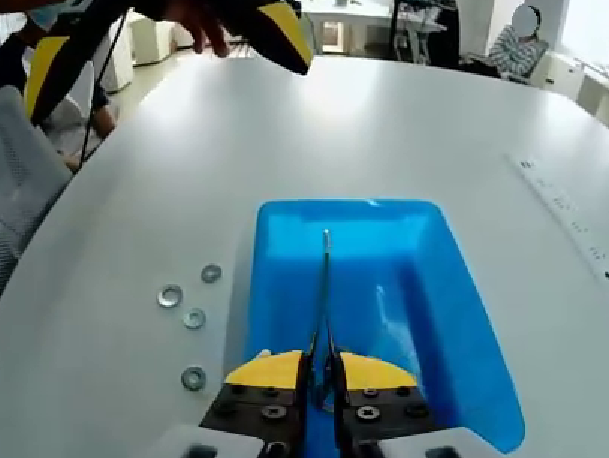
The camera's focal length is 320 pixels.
Distance of the blue container seen at (442,334) from the lens? ~17.8 centimeters
From where this photo was taken, how far away is point (493,400)? ~11.8 centimeters
What's the depth to point (500,355)? ~12.2 centimeters
the depth at point (398,419)? ~6.6 centimeters
How much further from the camera does point (386,234) appear to be than point (410,352)? ~4.0 centimeters
In this picture, how far from the camera is point (344,45)? ~295.4 centimeters
What distance separates point (165,404) from the camera? ~15.3 centimeters
